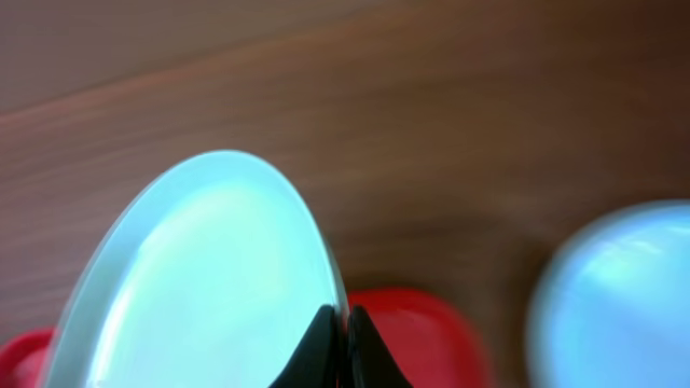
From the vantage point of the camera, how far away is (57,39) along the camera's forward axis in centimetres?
40.8

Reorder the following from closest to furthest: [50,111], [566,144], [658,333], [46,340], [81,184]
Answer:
[658,333] < [566,144] < [46,340] < [81,184] < [50,111]

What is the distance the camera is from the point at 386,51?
1.097 ft

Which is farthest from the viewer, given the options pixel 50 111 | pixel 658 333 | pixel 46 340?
pixel 50 111

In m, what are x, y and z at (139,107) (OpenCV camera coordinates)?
(-0.225, -0.095, 0.386)

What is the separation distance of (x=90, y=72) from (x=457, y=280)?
46.1 centimetres

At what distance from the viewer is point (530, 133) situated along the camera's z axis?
275 millimetres

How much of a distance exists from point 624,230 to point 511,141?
9.7cm

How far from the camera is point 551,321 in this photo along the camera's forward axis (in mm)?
228

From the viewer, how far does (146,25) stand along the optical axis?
1.241 ft

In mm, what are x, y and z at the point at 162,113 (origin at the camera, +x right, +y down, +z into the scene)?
(-194, -85, 375)

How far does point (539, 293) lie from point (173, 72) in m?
0.415

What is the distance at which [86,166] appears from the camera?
14.78 inches

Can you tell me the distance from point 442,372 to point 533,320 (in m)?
0.070

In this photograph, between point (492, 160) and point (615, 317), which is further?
point (492, 160)

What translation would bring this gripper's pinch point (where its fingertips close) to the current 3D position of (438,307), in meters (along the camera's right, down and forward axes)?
(0.068, 0.047, 0.152)

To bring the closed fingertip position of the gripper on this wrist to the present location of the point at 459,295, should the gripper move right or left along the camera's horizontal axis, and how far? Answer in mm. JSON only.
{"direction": "right", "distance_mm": 84}

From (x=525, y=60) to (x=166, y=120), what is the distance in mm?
353

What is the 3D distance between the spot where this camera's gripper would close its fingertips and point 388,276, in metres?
0.174

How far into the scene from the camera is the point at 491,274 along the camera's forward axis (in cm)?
24.7

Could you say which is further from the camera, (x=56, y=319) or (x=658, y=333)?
(x=56, y=319)

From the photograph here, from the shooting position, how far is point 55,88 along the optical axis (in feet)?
1.379

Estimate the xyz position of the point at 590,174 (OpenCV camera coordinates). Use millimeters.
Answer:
(182, -14, 254)

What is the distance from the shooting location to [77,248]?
34.1 cm

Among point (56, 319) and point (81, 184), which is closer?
point (56, 319)

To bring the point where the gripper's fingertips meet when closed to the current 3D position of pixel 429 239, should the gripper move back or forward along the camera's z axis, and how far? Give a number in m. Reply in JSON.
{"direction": "forward", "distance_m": 0.171}

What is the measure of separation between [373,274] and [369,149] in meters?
0.106
